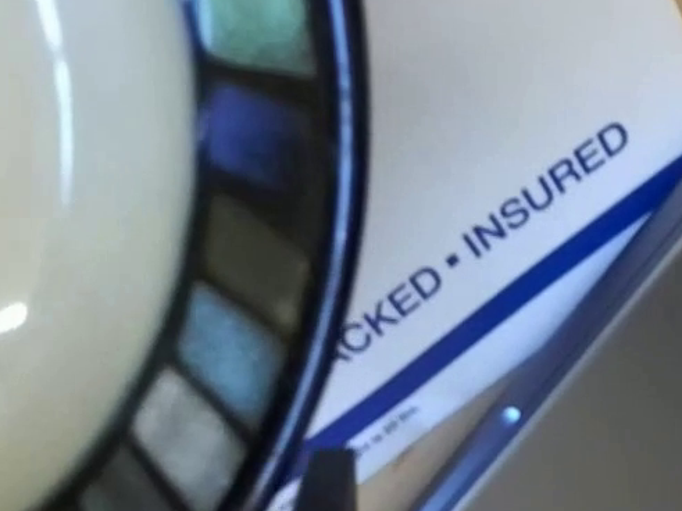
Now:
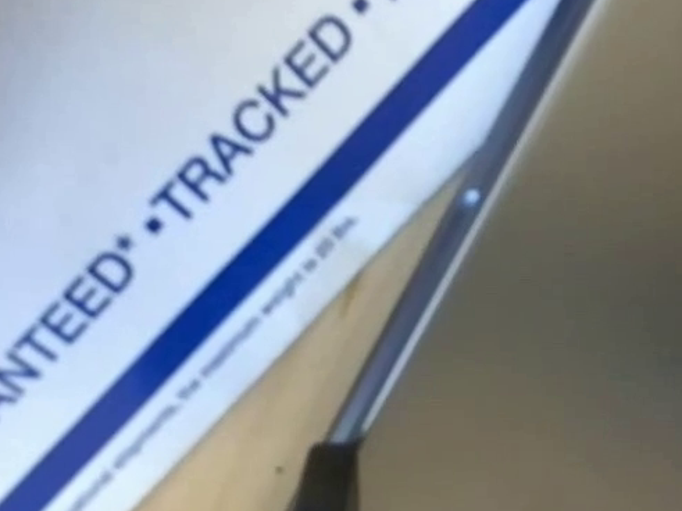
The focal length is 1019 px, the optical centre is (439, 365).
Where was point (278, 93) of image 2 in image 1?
[378, 319]
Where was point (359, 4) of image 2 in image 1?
[451, 260]
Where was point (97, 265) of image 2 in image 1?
hidden
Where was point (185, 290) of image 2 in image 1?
hidden
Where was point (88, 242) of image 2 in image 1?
hidden
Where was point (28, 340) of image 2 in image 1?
hidden
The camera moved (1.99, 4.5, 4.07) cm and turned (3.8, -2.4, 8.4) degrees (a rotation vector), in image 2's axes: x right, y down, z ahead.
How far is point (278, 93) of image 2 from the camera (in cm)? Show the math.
Same point in image 1: (378, 319)
Lens distortion: small
Corrected for the turn = (378, 319) rotated by (-3.8, 2.4, -8.4) degrees = (420, 393)
Shift in y = 393 - 93 = 300 px
Pixels from centre = 393 - 365 = 28 px
Depth = (focal length * move down - pixels from centre * move ahead) / shift = (1019 * 4.5 - 28 * 4.07) / 300 = (4585.5 - 113.96) / 300 = 4471.54 / 300 = 14.9 cm
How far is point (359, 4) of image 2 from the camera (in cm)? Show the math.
Same point in image 1: (451, 260)
Lens distortion: small
Corrected for the turn = (451, 260) rotated by (-3.8, 2.4, -8.4) degrees = (483, 324)
Shift in y = 324 - 4 = 320 px
Pixels from centre = 324 - 365 = -41 px
Depth = (focal length * move down - pixels from centre * move ahead) / shift = (1019 * 4.5 - (-41) * 4.07) / 320 = (4585.5 - (-166.87)) / 320 = 4752.37 / 320 = 14.9 cm
